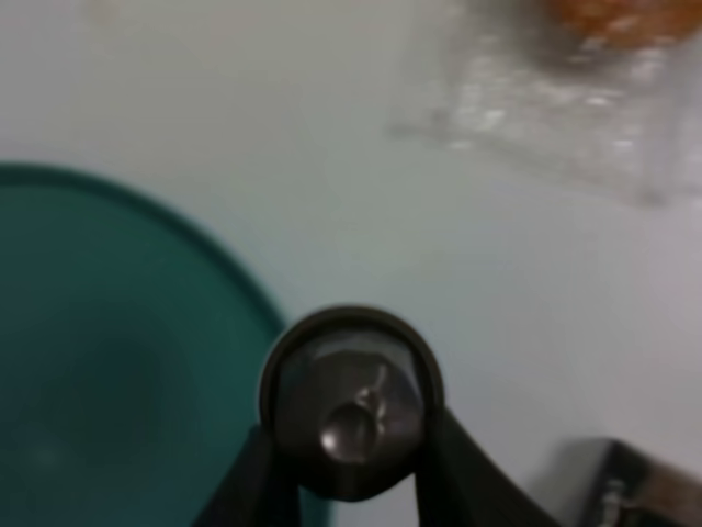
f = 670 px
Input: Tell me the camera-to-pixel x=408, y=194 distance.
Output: 10.2 inches
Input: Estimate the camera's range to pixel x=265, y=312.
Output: 10.2 inches
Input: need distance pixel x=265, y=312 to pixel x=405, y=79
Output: 4.2 inches
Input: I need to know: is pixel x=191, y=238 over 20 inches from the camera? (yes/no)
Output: No
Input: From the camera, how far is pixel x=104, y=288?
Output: 10.3 inches
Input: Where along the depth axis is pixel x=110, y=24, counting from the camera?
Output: 10.7 inches
